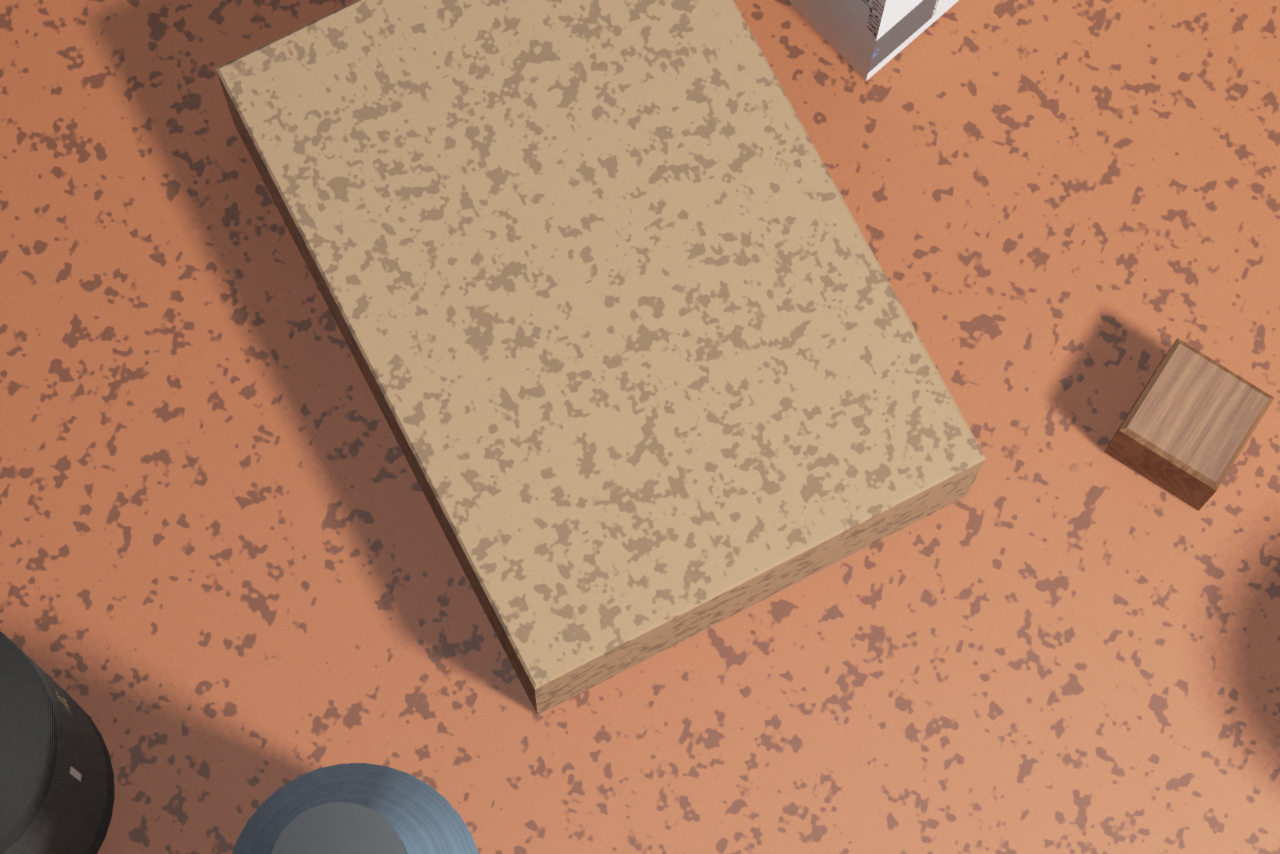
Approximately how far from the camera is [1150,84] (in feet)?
3.102

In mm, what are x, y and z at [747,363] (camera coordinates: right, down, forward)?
(28, -16, 875)

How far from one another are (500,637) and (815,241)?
0.438 feet

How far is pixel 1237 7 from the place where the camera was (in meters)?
0.951

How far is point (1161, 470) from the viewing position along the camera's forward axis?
0.904m

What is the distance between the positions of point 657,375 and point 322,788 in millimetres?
162

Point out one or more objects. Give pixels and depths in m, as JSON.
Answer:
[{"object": "block", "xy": [1189, 424], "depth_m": 0.893}]

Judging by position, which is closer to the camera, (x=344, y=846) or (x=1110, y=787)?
(x=344, y=846)

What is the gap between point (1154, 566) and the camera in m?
0.915

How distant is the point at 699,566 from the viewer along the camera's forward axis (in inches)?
33.98

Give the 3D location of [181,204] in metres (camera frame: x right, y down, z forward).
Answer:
(-0.127, -0.062, 0.934)

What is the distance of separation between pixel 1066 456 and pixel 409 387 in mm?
184

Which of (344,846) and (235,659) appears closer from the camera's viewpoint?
(344,846)

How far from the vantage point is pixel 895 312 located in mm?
878

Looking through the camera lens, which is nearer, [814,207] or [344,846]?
[344,846]

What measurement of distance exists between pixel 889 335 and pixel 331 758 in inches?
7.34

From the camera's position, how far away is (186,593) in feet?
2.986

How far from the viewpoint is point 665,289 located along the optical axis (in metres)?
0.879
